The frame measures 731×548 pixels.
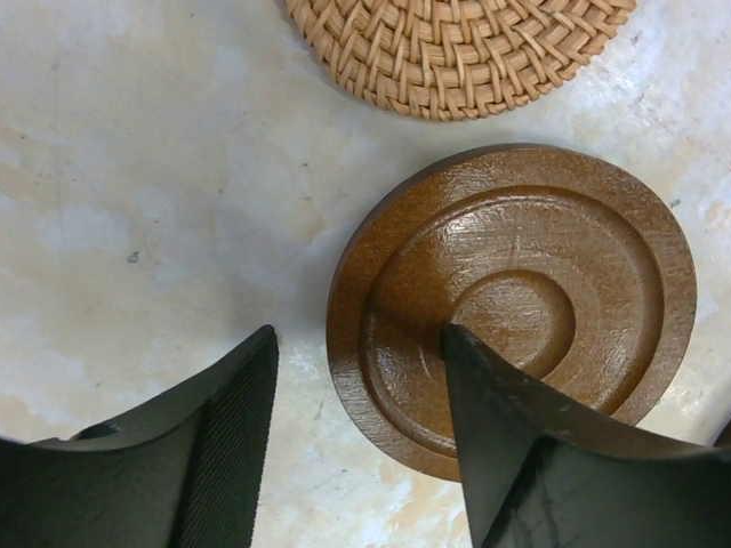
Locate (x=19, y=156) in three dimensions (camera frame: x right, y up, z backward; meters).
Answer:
(-0.092, 0.031, -0.129)

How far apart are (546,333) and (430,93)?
0.079 meters

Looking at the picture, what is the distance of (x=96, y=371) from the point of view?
15.3 centimetres

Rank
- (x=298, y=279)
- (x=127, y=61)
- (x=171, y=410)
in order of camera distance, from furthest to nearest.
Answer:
(x=298, y=279) > (x=127, y=61) > (x=171, y=410)

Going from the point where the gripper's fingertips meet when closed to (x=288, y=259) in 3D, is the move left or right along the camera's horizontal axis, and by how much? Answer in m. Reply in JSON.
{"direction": "left", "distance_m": 0.021}

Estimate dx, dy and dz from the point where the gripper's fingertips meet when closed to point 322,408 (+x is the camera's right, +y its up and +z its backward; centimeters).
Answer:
(-1.3, -2.5, -1.4)

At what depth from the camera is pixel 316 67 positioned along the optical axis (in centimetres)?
12.7

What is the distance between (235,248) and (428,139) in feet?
0.205

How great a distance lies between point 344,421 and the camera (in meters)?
0.166

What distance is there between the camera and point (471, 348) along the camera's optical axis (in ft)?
0.398

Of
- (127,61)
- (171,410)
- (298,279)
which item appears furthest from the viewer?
(298,279)

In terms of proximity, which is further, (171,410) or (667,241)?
(667,241)

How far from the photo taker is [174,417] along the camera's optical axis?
0.079m

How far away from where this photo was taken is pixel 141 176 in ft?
0.436

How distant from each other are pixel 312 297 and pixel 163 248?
0.147ft

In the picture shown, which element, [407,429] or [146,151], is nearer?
[146,151]

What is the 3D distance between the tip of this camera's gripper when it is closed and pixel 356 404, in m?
0.021

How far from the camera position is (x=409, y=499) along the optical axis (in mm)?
180

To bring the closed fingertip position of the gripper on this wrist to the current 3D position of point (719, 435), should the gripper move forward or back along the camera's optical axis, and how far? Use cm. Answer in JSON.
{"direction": "forward", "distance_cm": 3.1}

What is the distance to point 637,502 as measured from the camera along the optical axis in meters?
0.051

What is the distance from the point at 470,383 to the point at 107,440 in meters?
0.076

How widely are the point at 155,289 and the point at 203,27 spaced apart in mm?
73

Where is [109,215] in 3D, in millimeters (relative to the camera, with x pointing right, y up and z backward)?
(-71, 16, -136)

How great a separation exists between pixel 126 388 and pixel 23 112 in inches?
3.34

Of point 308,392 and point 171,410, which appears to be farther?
point 308,392

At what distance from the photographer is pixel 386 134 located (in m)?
0.134

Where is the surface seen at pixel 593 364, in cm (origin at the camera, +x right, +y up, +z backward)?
(7.1, -2.8, -15.3)
